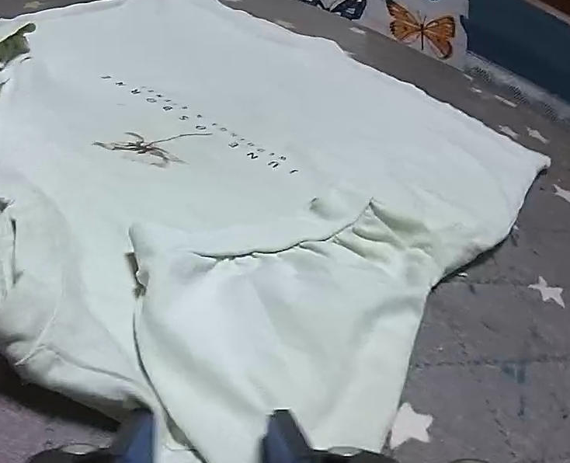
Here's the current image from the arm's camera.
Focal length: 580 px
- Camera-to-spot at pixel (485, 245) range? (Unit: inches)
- 11.9 inches
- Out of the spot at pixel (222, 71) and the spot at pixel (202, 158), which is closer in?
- the spot at pixel (202, 158)
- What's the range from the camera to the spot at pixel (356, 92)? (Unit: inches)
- 17.9 inches
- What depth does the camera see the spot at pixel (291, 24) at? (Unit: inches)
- 22.9 inches
